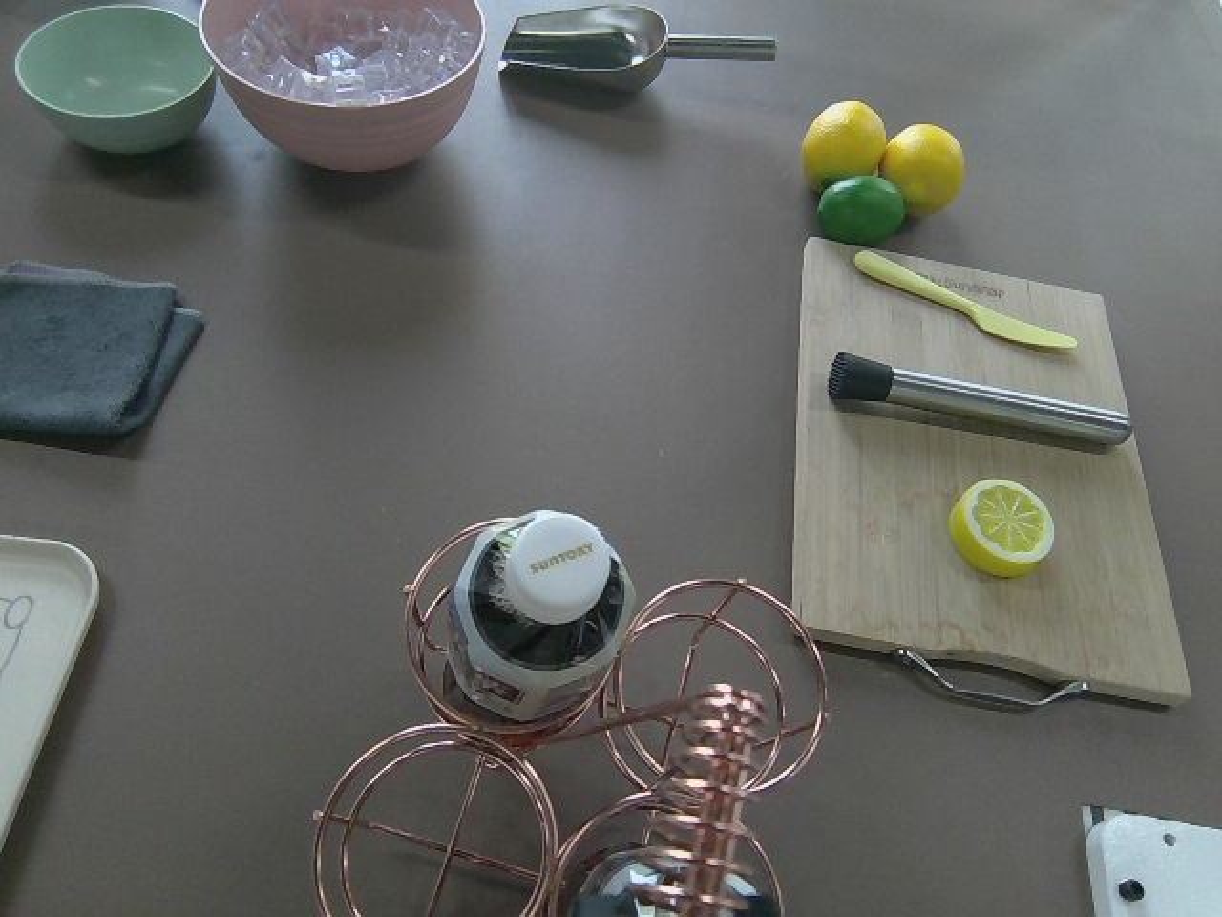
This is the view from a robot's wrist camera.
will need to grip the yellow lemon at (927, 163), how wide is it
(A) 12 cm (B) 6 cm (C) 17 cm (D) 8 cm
(B) 6 cm
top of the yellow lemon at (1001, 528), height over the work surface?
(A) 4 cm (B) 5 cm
(A) 4 cm
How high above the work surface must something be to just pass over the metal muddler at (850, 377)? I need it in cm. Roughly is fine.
4 cm.
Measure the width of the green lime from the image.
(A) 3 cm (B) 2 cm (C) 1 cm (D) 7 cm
(D) 7 cm
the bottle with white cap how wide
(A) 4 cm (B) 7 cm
(B) 7 cm
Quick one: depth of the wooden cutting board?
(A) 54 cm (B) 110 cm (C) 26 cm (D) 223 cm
(A) 54 cm
